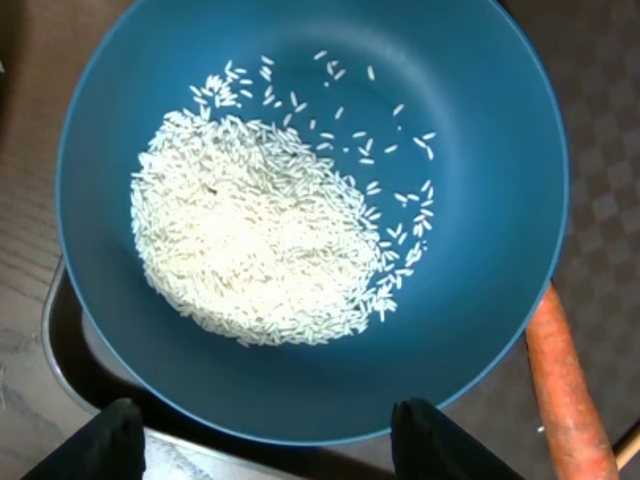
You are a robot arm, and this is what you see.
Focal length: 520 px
What's the left-right separation from the fingertips to the blue bowl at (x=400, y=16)? Reply in plain English.
With respect to the gripper tips, the lateral displacement of the blue bowl is 5.6 centimeters right.
how far is the hand from the carrot at the finger tips
Reply in plain English.
Right now, the carrot is 22.6 centimeters from the gripper tips.
Tell me whether the jaws would still fall short of the blue bowl once pushed 7 centimeters along their axis.
yes
